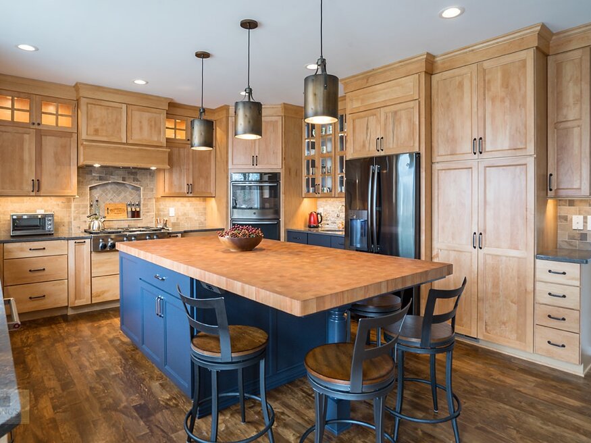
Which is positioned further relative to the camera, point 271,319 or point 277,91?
point 277,91

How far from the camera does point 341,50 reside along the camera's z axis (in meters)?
3.47

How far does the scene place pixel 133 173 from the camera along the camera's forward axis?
524cm

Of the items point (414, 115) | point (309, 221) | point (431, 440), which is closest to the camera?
point (431, 440)

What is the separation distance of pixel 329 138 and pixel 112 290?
330 cm

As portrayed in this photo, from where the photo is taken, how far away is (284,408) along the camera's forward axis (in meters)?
2.39

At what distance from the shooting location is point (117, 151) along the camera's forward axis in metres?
4.62

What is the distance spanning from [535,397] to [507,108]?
2.14 metres

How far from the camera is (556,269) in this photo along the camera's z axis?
2.99m

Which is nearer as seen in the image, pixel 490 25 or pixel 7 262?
pixel 490 25

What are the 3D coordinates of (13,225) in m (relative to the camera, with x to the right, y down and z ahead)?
(-3.04, 0.05, 4.15)

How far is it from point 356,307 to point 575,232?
7.41 feet

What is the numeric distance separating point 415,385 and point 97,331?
2973mm

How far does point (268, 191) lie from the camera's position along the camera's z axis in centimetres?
533

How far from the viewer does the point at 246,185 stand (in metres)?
5.34

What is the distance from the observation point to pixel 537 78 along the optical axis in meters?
3.11

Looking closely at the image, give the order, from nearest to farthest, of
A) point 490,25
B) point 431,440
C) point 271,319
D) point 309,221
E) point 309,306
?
point 309,306 → point 431,440 → point 271,319 → point 490,25 → point 309,221

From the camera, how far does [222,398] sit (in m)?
2.38

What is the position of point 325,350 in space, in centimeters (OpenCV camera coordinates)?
(14, 60, 183)

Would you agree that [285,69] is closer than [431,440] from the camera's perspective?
No

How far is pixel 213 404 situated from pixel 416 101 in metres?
3.07

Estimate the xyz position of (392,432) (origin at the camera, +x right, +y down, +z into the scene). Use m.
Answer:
(0.52, 1.15, 2.15)

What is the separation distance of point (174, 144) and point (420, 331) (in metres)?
4.34
